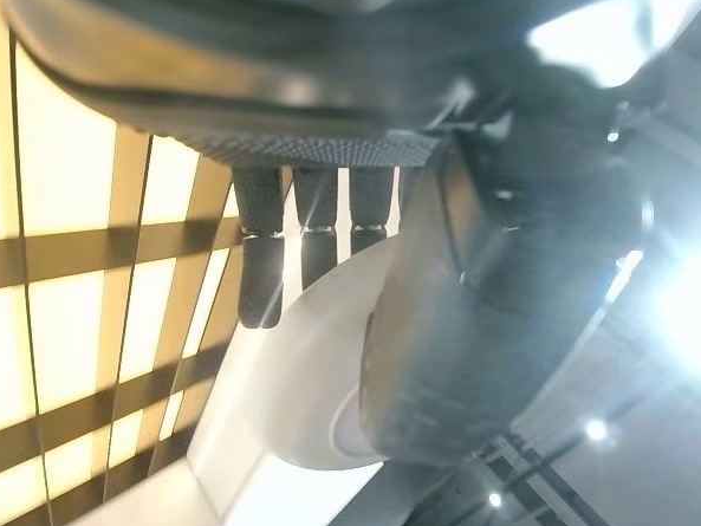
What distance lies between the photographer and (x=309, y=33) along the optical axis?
4.7cm

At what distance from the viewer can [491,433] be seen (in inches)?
3.39

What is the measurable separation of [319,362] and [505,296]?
94 millimetres

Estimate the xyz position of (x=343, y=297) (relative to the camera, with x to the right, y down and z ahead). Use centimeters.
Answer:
(-0.3, 1.4, 13.9)

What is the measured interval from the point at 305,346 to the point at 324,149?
84 millimetres

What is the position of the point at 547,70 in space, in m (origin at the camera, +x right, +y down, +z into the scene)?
(0.029, -0.029, 0.054)

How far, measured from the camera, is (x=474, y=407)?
0.085 meters

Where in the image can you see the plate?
(306, 389)

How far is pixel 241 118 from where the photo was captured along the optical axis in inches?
2.43

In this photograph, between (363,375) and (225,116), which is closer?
(225,116)

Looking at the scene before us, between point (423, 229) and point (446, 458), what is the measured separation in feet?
0.226

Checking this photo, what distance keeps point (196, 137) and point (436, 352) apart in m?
0.066

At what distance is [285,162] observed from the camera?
9.2 cm

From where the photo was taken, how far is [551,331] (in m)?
0.062

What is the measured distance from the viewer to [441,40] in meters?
0.049

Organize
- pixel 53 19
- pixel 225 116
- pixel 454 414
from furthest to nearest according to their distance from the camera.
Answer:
pixel 454 414
pixel 225 116
pixel 53 19

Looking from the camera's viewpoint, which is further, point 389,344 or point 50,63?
point 389,344

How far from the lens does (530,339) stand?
0.067 m
